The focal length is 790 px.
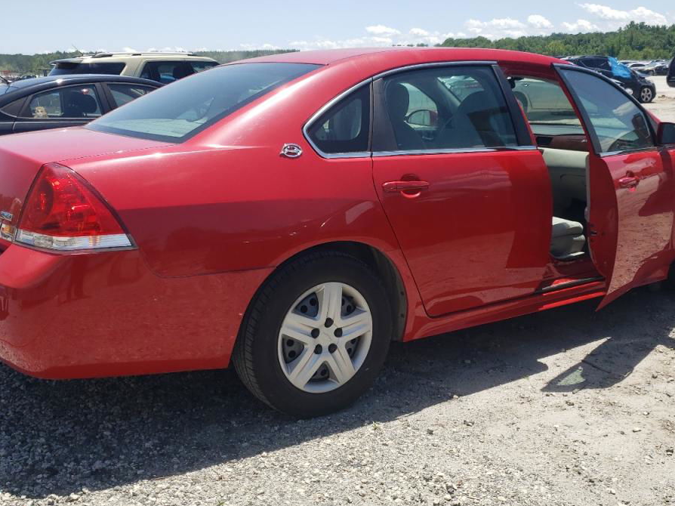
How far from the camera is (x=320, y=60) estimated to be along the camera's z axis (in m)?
3.84

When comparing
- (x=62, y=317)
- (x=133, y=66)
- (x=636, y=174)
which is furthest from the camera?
(x=133, y=66)

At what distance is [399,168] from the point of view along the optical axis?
3.62 m

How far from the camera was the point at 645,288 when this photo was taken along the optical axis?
5.61m

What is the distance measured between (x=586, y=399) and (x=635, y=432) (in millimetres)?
375

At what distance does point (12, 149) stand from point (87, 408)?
121 centimetres

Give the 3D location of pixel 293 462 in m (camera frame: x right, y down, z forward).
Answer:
(-0.18, 0.85, 3.23)

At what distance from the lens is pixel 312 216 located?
3306 mm

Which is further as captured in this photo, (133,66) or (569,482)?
(133,66)

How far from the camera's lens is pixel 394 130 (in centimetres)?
372

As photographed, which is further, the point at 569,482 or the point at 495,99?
the point at 495,99

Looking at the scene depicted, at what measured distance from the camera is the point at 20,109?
7620 millimetres

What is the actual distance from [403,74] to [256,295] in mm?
1355

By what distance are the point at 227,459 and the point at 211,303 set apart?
2.12 feet

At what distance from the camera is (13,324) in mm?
2984

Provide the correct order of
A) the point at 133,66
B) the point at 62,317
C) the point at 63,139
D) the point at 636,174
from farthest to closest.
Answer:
the point at 133,66
the point at 636,174
the point at 63,139
the point at 62,317

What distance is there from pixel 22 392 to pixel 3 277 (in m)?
0.99

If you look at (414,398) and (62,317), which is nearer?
(62,317)

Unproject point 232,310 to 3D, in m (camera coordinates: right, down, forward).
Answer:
(-0.43, 0.23, 3.22)

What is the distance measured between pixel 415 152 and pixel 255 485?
1.68m

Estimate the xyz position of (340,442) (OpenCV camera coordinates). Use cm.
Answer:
(1, 81, 340)

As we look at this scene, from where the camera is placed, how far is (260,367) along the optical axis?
131 inches

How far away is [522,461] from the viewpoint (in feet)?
10.6
